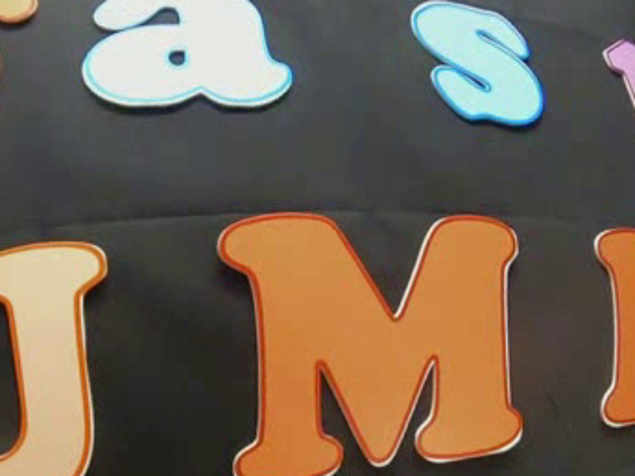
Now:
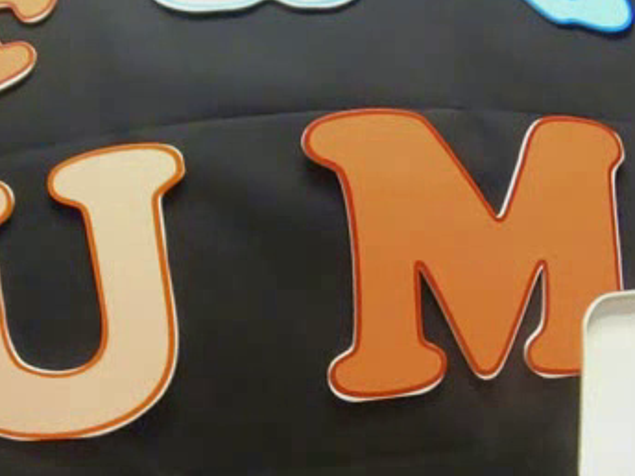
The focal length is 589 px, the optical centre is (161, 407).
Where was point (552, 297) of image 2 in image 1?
[442, 390]
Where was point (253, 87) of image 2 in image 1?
[176, 186]
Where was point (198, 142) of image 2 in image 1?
[121, 241]
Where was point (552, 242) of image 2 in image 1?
[444, 338]
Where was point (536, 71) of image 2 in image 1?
[443, 169]
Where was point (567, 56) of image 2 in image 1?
[474, 152]
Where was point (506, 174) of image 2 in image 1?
[405, 274]
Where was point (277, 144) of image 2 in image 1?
[195, 246]
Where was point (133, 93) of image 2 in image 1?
[63, 186]
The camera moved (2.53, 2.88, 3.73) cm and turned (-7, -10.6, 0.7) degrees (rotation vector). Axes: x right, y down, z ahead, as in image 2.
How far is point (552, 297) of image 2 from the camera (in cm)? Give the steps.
In image 1: (442, 390)
Lens distortion: too large to triangulate
Depth by eye ≈ 51.0 cm
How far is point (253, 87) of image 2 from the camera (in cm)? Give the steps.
In image 1: (176, 186)
Lens distortion: too large to triangulate
Depth by eye ≈ 52.2 cm
